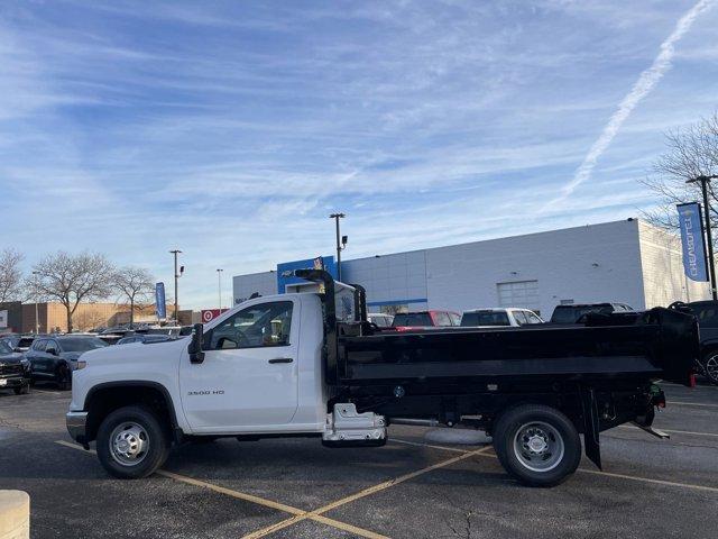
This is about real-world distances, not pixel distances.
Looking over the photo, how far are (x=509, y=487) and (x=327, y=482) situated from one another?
1.96m

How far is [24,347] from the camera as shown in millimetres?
26141

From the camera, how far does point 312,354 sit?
670 cm

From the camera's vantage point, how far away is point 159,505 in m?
5.88

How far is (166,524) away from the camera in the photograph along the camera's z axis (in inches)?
210

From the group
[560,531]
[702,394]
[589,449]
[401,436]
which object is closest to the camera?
[560,531]

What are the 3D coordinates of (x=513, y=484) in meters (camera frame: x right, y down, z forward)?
(1.64, 2.28, 6.33)

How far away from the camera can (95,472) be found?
7.30 meters

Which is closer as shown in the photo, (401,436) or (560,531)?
(560,531)

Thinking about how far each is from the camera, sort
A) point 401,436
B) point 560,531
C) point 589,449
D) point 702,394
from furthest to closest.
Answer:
point 702,394, point 401,436, point 589,449, point 560,531

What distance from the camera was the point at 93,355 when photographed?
23.2ft

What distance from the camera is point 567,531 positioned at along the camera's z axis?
4.96 metres

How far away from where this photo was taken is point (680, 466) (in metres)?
6.96

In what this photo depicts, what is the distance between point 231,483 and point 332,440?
1.21m

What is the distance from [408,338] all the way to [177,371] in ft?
8.71

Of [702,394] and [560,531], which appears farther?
[702,394]

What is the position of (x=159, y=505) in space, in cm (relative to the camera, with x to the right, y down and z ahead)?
(-196, 233, 588)

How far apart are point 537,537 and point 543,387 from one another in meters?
1.86

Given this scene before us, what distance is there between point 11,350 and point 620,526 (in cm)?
1808

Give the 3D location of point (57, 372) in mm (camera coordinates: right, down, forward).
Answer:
(-8992, 3064, 17797)

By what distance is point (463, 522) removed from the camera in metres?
5.22

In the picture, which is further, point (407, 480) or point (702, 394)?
point (702, 394)

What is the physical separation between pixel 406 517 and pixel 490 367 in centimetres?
185
